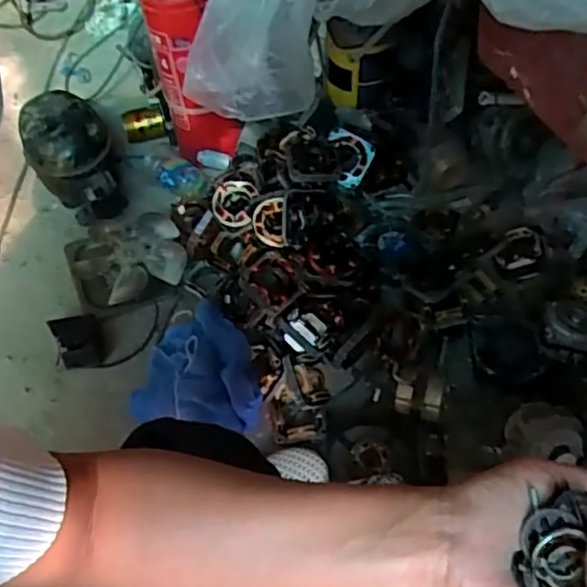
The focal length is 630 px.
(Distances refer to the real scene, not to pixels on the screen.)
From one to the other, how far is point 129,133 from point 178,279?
40.6 cm

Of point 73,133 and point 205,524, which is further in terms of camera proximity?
point 73,133

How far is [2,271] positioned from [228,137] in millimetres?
477

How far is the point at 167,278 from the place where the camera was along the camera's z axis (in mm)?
1024

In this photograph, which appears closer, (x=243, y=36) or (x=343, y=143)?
(x=243, y=36)

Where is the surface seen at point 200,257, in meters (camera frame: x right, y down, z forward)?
(-0.158, -0.060, 1.061)

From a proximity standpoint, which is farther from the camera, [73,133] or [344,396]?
[73,133]

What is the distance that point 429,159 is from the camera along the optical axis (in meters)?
1.147

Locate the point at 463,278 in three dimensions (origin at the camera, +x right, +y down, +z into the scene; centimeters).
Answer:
(26.0, -2.3, 97.3)

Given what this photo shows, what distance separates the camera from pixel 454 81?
3.987ft

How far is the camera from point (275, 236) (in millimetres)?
997

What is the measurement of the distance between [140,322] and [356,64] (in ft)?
2.122

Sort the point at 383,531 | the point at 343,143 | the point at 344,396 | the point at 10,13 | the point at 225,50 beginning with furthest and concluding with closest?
1. the point at 10,13
2. the point at 343,143
3. the point at 344,396
4. the point at 225,50
5. the point at 383,531

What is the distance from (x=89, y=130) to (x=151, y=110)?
0.168 m

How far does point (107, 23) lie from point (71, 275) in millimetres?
737

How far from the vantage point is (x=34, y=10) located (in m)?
1.480

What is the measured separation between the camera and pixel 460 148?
1167mm

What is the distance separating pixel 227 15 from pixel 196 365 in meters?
0.491

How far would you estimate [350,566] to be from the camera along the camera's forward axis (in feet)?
1.086

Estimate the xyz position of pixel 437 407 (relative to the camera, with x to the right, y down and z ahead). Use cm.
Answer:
(20.5, 16.2, 89.7)

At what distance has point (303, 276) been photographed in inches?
38.75

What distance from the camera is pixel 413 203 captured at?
1.137 meters

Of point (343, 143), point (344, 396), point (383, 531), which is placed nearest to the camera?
point (383, 531)
